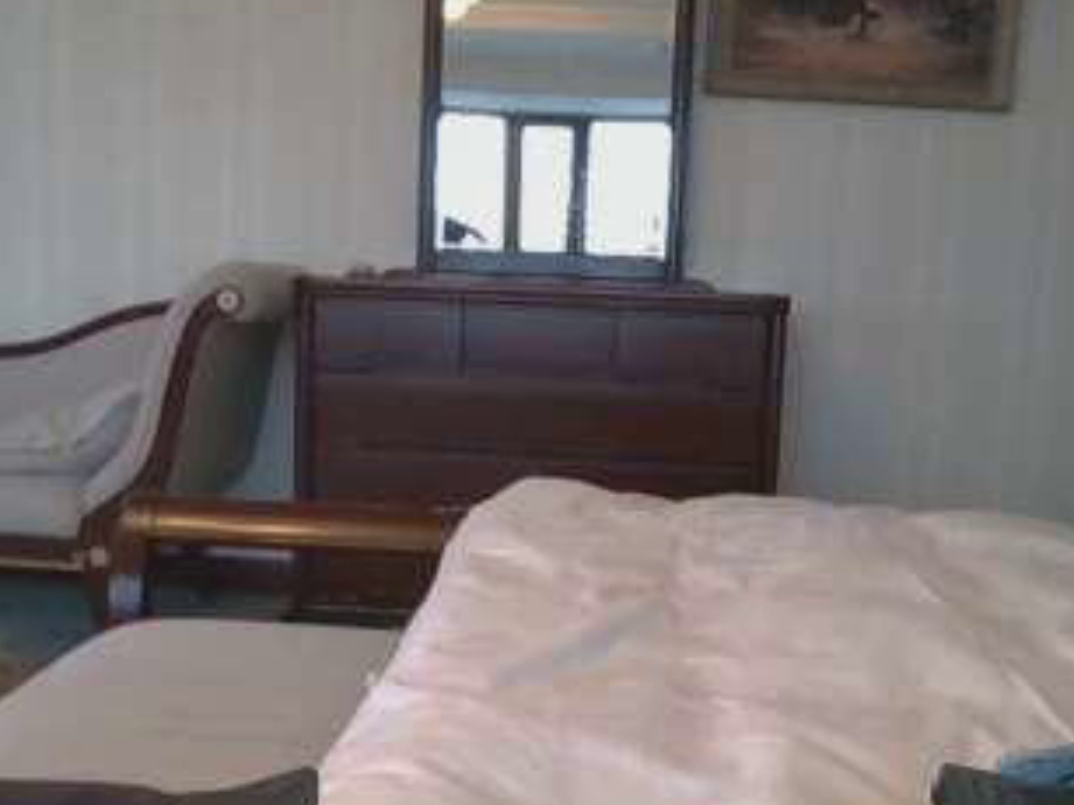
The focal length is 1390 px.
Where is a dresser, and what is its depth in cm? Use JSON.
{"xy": [449, 390], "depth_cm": 326.8}
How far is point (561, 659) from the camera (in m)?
0.995
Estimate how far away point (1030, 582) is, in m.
1.357
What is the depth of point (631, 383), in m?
3.253
